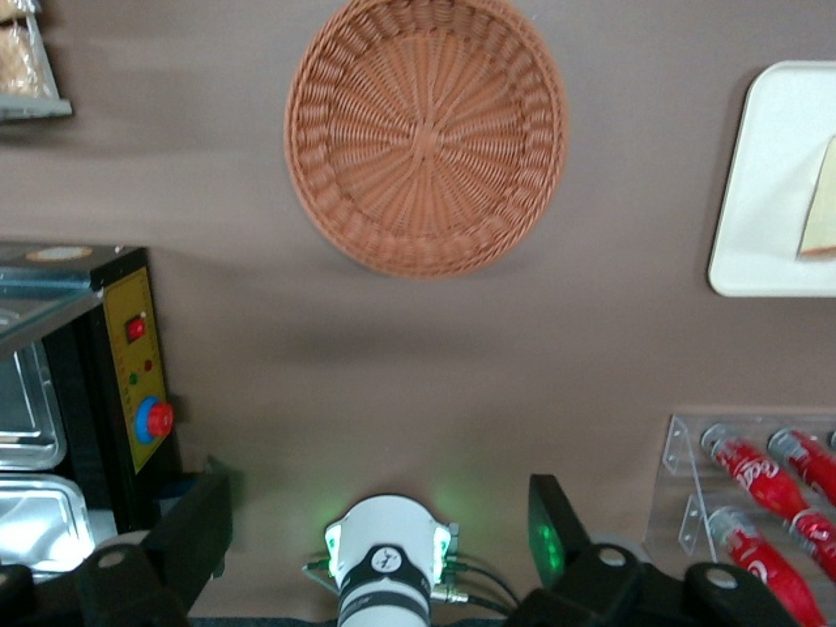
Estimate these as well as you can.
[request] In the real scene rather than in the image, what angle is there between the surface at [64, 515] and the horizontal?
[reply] approx. 4 degrees
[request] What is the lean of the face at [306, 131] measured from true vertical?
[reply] approx. 35 degrees
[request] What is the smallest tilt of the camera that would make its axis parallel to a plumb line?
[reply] approx. 20 degrees
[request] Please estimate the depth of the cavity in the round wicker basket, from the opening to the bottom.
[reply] approx. 0.044 m
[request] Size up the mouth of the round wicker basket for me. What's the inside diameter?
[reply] approx. 0.278 m
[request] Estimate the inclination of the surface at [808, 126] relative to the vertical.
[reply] approx. 90 degrees
